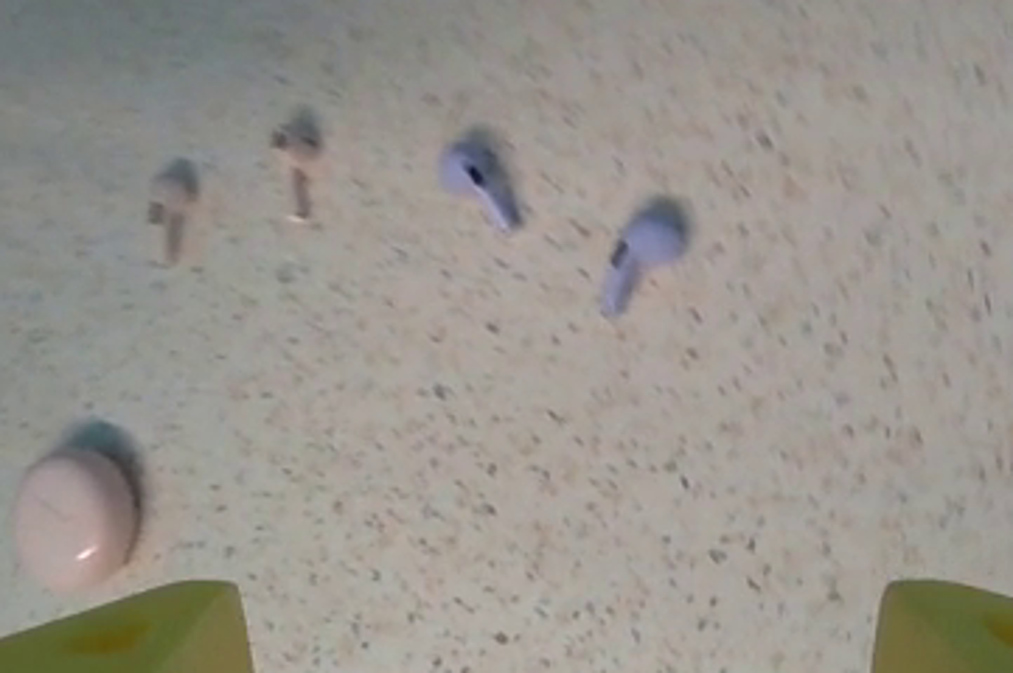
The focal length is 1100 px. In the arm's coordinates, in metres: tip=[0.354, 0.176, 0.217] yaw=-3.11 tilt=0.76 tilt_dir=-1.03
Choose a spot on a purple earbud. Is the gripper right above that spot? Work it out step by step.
Purple earbud: at (655, 236)
Spot straight below the gripper: (900, 499)
Offset right in the image ≈ -0.060 m
Offset up in the image ≈ 0.071 m
Image right, in the arm's axes = (cos(yaw), sin(yaw)) = (cos(-3.11), sin(-3.11)) = (-1.000, -0.032)
Image up, in the arm's axes = (-sin(yaw), cos(yaw)) = (0.032, -1.000)
Move = offset right · image right + offset up · image up = -0.060 · (-1.000, -0.032) + 0.071 · (0.032, -1.000) = (0.062, -0.069) m
Target = tip + move = (0.354, 0.176) + (0.062, -0.069) = (0.416, 0.107) m
Distance to move = √(0.062² + (-0.069)²) = 0.093 m
Lined up (within 0.02 m)? 0.093 ≥ 0.02, so no
